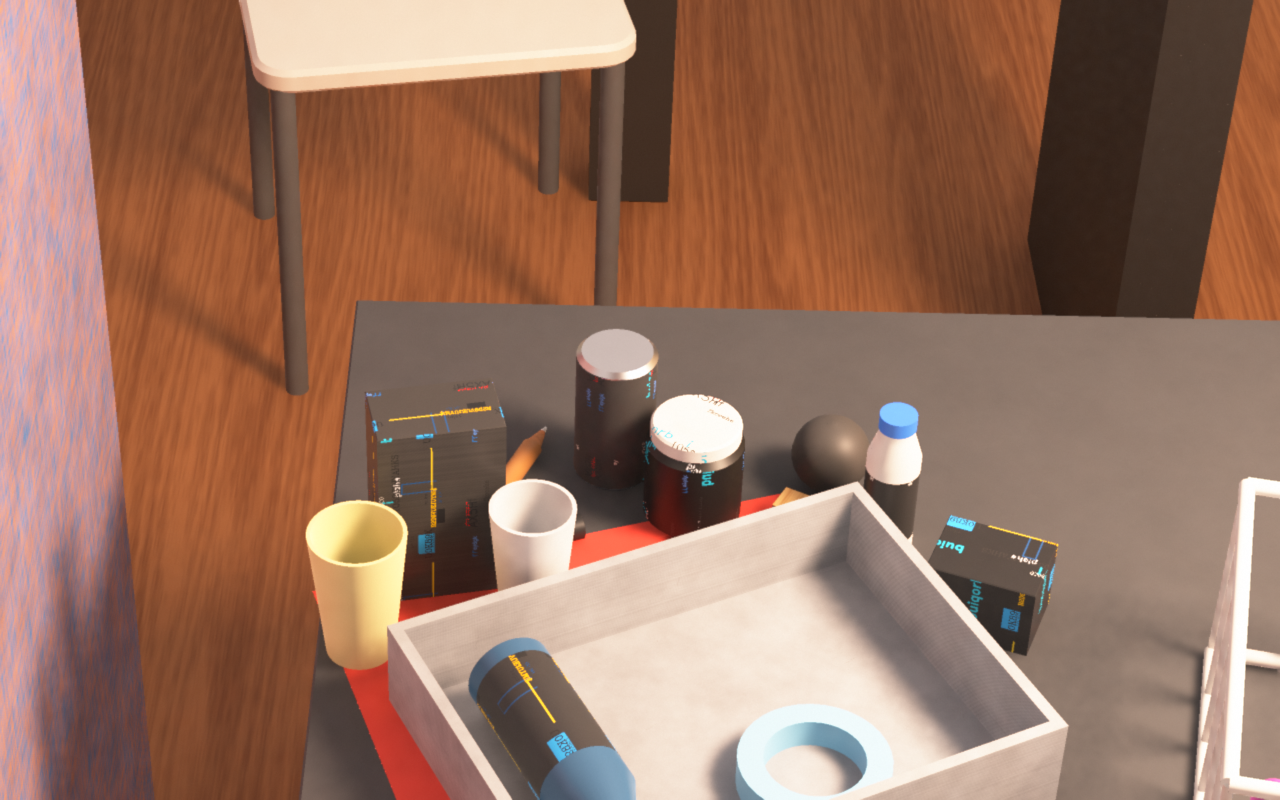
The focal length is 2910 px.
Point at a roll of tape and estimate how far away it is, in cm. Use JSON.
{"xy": [808, 731], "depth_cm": 214.7}
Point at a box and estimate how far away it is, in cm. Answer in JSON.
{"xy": [997, 578], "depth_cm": 222.0}
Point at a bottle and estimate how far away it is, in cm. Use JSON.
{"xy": [895, 466], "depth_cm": 227.1}
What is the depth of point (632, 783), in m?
2.05
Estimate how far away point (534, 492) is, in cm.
221.9
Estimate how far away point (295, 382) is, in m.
3.52
